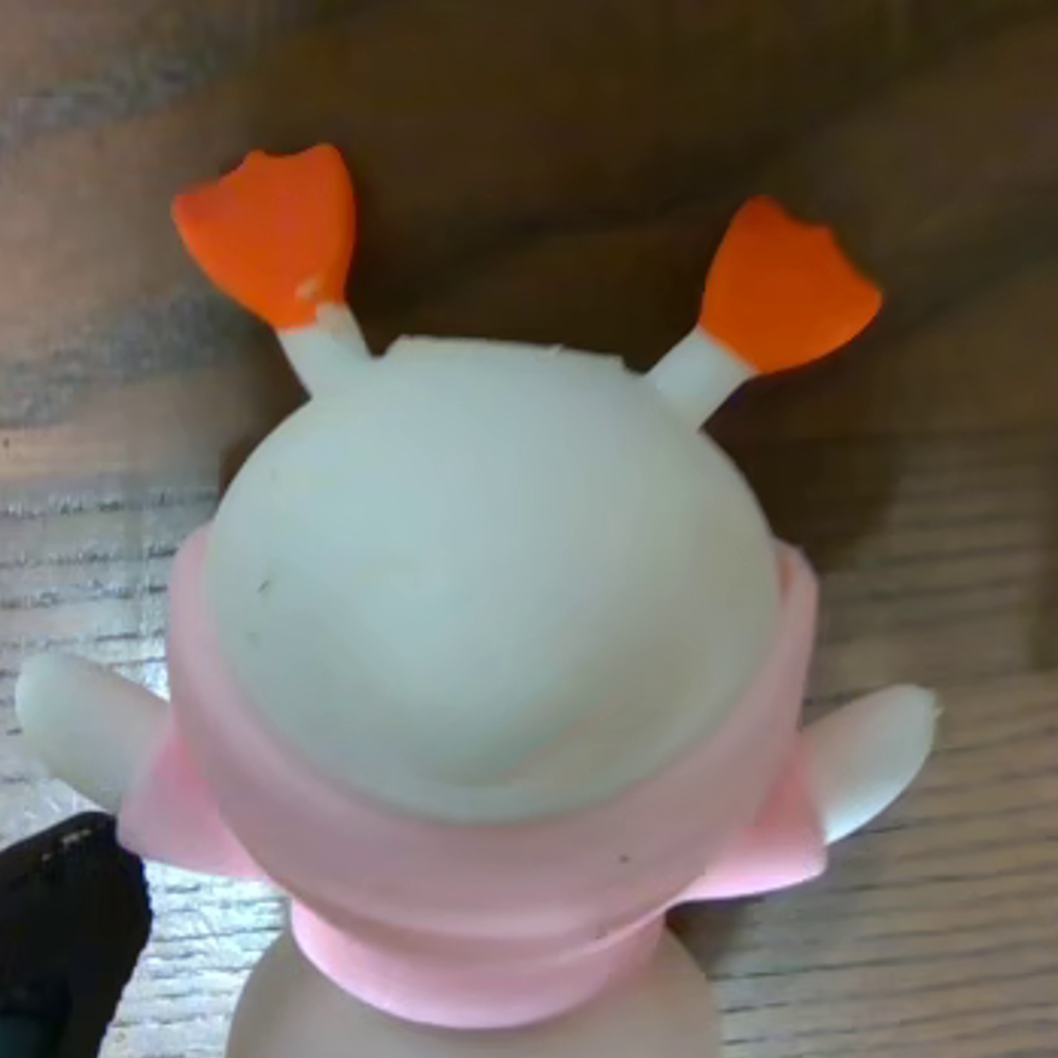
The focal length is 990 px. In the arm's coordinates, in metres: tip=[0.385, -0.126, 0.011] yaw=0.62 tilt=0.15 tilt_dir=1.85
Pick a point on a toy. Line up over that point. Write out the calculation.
Toy: at (469, 740)
Going straight down, the gripper lands at: (597, 905)
Gap right in the picture ≈ -0.010 m
Gap up in the picture ≈ 0.028 m
Picture right, in the arm's axes = (cos(yaw), sin(yaw)) = (cos(0.62), sin(0.62)) = (0.814, 0.581)
Picture up, in the arm's axes = (-sin(yaw), cos(yaw)) = (-0.581, 0.814)
Move = gap right * picture right + gap up * picture up = -0.010 * (0.814, 0.581) + 0.028 * (-0.581, 0.814) = (-0.024, 0.017) m
Goal = tip + move = (0.385, -0.126) + (-0.024, 0.017) = (0.361, -0.109) m
Distance to move = sqrt((-0.024)^2 + 0.017^2) = 0.029 m
Already lined up (within 0.02 m)? 0.029 >= 0.02, so no
